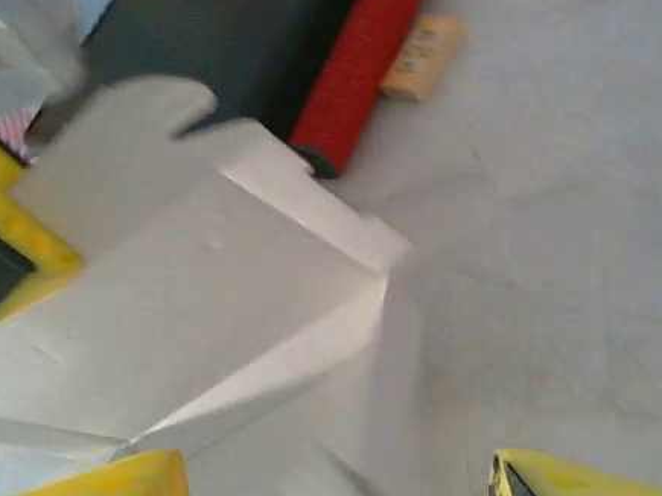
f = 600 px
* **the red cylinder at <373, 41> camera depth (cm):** 39.1
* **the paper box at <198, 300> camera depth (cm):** 27.1
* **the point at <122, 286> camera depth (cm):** 24.8
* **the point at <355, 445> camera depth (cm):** 29.5
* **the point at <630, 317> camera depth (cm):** 25.7
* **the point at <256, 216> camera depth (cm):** 23.4
